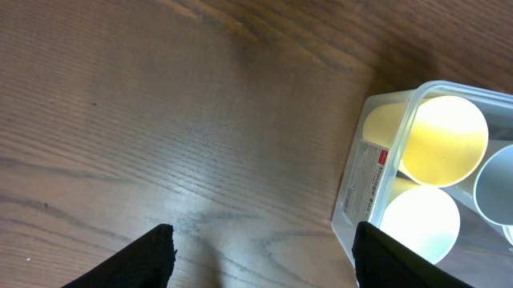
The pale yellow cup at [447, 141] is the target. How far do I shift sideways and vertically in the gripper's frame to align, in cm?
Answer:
The alignment correction needed for the pale yellow cup at [447, 141] in gripper coordinates is 17.1 cm to the right and 2.7 cm down.
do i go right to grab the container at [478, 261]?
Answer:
Yes.
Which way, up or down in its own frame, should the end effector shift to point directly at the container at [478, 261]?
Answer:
In the end effector's frame, the vertical direction toward the container at [478, 261] is down.
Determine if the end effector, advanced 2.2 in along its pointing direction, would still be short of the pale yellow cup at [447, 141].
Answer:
Yes.
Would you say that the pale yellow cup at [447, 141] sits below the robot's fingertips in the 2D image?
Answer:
No.
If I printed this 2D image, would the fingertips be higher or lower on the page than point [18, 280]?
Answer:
In the 2D image, the fingertips appear higher than point [18, 280].
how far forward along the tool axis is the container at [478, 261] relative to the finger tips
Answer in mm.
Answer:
Approximately 169 mm.
